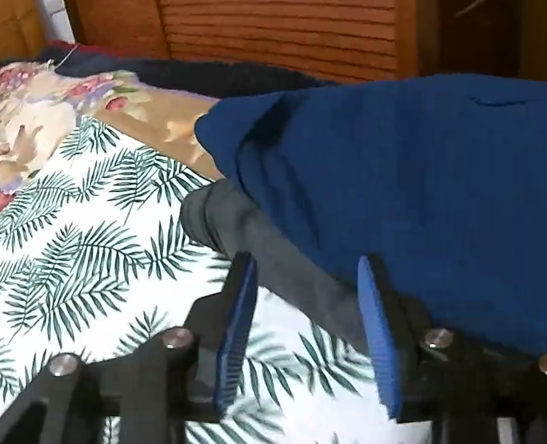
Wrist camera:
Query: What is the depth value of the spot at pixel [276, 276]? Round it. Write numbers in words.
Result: eleven inches
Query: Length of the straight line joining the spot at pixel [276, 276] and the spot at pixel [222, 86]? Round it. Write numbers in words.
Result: sixteen inches
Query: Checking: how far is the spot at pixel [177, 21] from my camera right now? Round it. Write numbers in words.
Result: thirty-three inches
